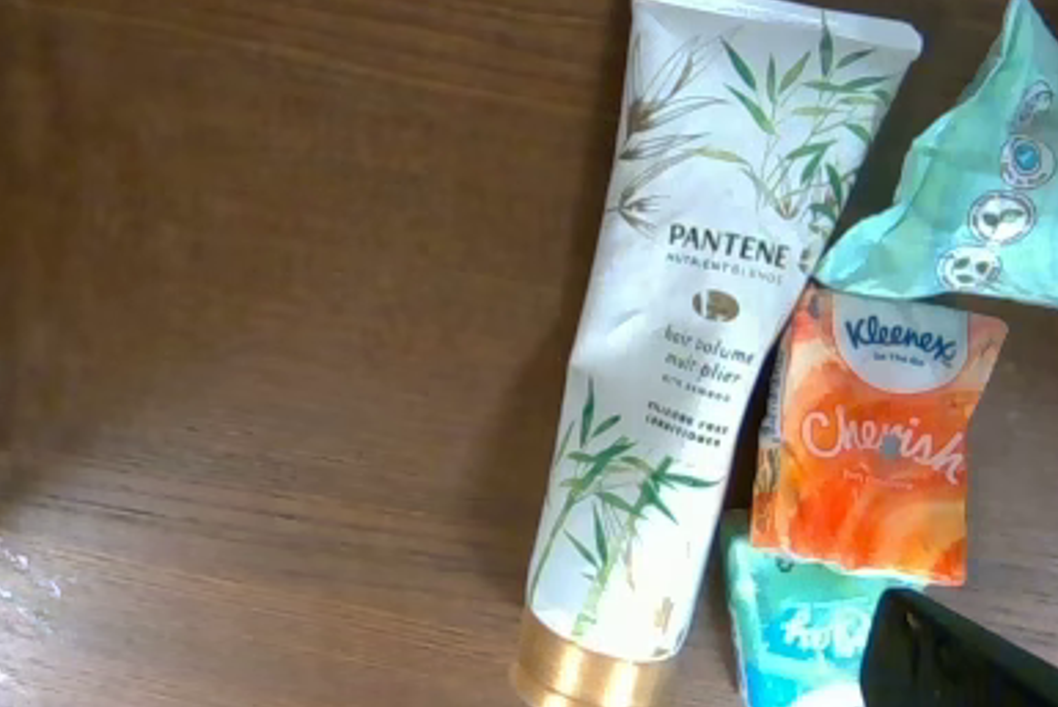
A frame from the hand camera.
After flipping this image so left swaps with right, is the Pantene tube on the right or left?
Left.
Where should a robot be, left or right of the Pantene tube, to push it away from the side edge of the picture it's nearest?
Right.
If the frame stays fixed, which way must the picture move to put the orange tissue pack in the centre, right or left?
Left.
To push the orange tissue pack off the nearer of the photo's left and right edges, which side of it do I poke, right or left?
Left.
